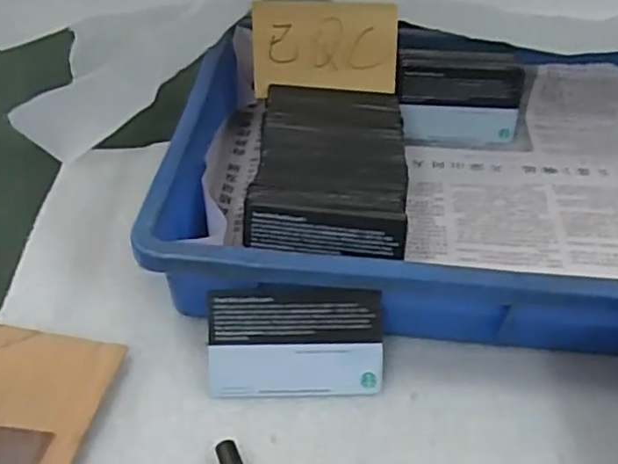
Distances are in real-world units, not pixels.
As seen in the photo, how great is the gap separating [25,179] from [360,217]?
0.239m

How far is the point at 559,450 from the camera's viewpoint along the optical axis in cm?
31.1

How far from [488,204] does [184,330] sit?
0.206m

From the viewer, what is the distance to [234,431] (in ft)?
1.026

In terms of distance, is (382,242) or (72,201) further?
(72,201)

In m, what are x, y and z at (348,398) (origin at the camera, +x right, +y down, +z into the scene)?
(0.019, 0.082, 0.327)

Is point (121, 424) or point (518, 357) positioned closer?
point (121, 424)

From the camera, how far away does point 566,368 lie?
34.0cm

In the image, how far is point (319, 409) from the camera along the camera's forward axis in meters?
0.323

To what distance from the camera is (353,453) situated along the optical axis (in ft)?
1.011

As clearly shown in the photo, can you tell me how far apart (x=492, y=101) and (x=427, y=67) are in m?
0.051

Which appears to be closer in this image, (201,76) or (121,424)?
(121,424)

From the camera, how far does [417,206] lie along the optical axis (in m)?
0.426

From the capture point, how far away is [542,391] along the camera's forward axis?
13.07 inches

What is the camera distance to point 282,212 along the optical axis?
0.353 metres

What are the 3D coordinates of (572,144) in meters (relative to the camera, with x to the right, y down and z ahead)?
(0.188, -0.062, 0.474)

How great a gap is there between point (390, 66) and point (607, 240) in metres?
0.171

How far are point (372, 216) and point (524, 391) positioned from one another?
0.380 ft

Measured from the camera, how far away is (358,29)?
41.9 cm

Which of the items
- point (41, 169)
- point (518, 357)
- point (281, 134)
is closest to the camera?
point (518, 357)

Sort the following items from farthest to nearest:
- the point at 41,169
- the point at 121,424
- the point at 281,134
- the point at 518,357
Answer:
the point at 41,169
the point at 281,134
the point at 518,357
the point at 121,424

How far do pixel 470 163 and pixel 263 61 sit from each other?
15.8 cm

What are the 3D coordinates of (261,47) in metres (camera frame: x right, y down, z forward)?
(-0.031, -0.119, 0.427)
